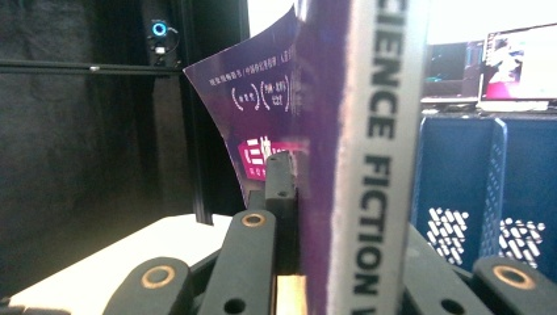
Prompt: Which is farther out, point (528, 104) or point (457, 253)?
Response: Point (528, 104).

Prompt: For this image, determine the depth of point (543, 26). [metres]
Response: 1.45 m.

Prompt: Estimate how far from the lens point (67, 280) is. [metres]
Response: 0.52 m.

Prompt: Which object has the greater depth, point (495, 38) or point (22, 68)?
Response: Point (495, 38).

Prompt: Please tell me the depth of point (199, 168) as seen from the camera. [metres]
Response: 1.66 m.

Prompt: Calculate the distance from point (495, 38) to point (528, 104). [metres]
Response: 0.40 m.

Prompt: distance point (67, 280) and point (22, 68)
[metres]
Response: 0.86 m.

